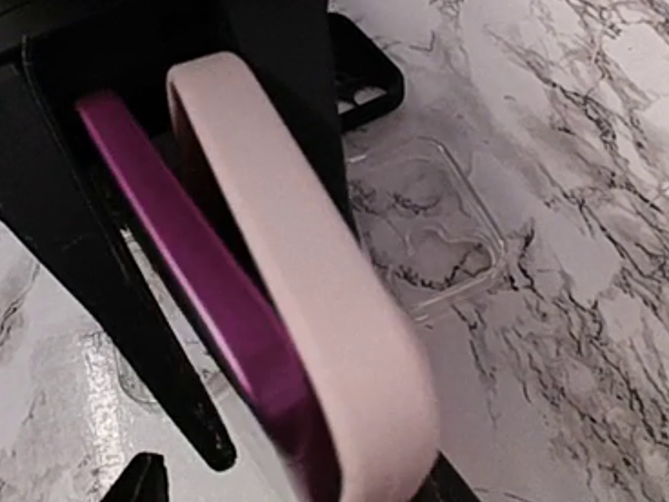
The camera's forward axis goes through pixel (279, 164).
**What are the camera-frame x, y, z coordinates of the purple phone, in centimeters? The axes are x right, y down, z forward.**
(-0.5, 1.9, 7.4)

